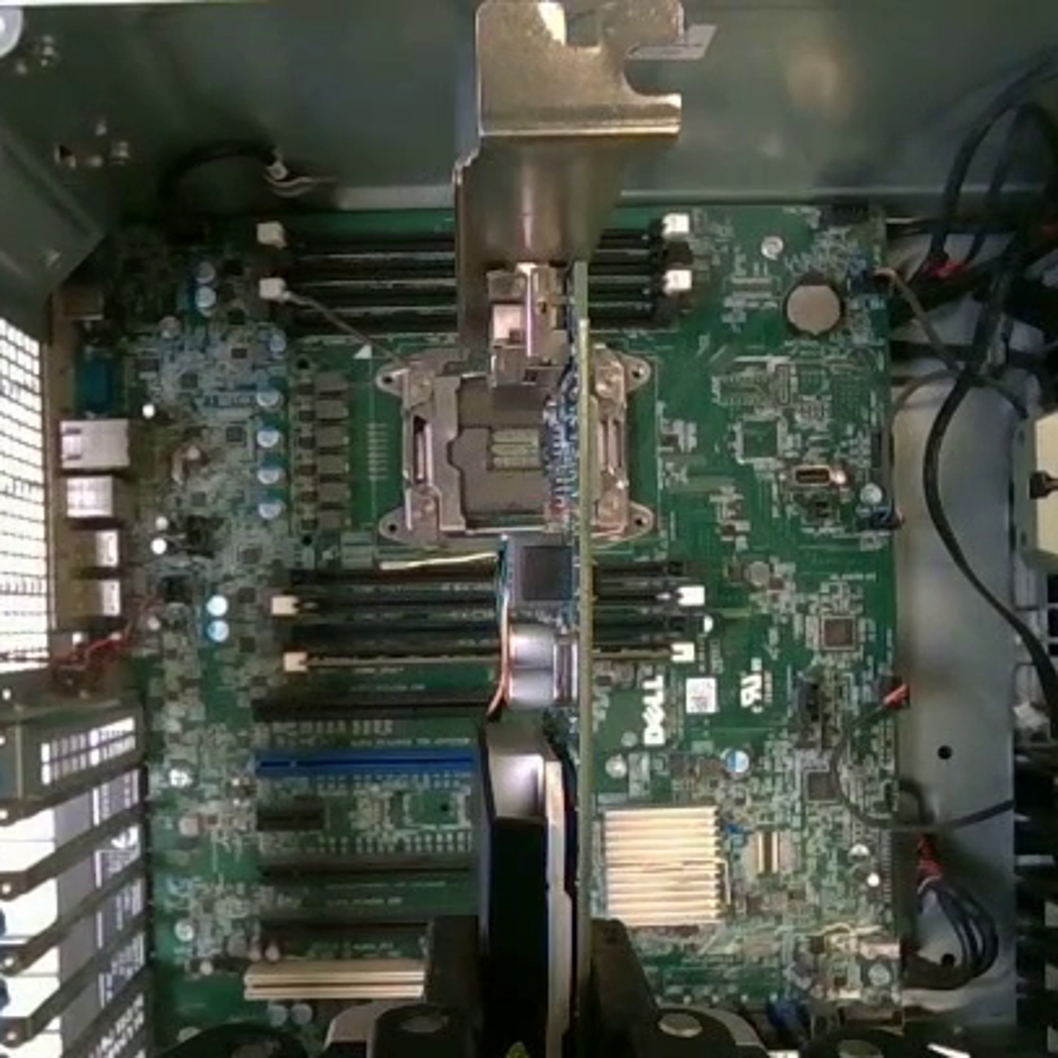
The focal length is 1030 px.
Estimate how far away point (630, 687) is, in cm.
38.6
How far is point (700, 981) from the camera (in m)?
0.388
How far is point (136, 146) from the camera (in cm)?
33.2
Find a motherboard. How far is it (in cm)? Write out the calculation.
Location: (302, 583)
Edges: (131, 633), (892, 605)
Size in the image = sqrt((892 - 131)**2 + (633 - 605)**2) = 762 px
Real size ~ 28.6 cm
Distance from the camera = focal length * real size / size in the image = 1030 * 28.6 / 762 = 38.7 cm
